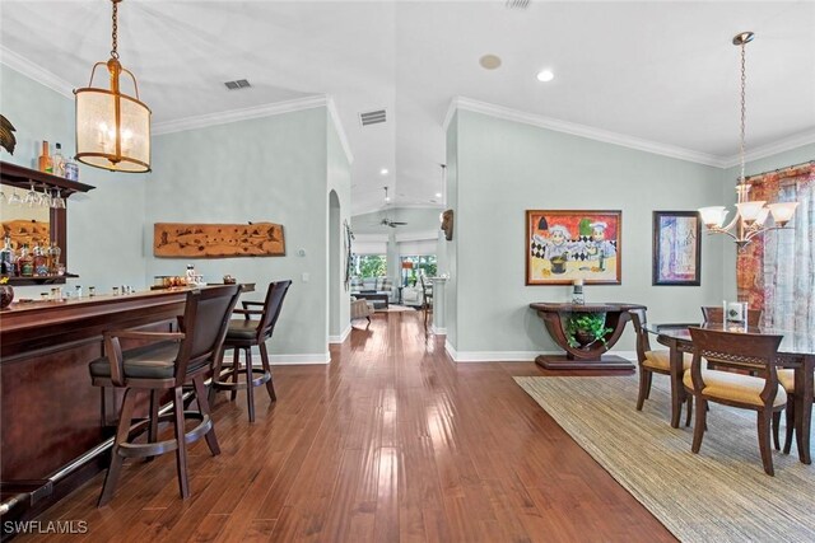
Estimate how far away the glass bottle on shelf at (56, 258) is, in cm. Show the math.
Endpoints: (54, 241), (59, 275)
Physical size ≈ 31.0 cm
Apparent size = √((59 − 54)² + (275 − 241)²) = 34 px
Focal length ≈ 390 px
Depth = focal length × physical size ÷ apparent size = 390 × 31.0 ÷ 34 = 355.6 cm
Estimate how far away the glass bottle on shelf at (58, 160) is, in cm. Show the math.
Endpoints: (58, 143), (58, 176)
Physical size ≈ 31.5 cm
Apparent size = 176 − 143 = 33 px
Depth = focal length × physical size ÷ apparent size = 390 × 31.5 ÷ 33 = 372.3 cm
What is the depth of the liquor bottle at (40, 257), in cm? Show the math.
Endpoints: (40, 241), (41, 276)
Physical size ≈ 30.1 cm
Apparent size = √((41 − 40)² + (276 − 241)²) = 35 px
Depth = focal length × physical size ÷ apparent size = 390 × 30.1 ÷ 35 = 335.4 cm
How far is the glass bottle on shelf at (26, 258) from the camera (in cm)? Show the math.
Endpoints: (25, 244), (25, 276)
Physical size ≈ 28.2 cm
Apparent size = 276 − 244 = 32 px
Depth = focal length × physical size ÷ apparent size = 390 × 28.2 ÷ 32 = 343.7 cm
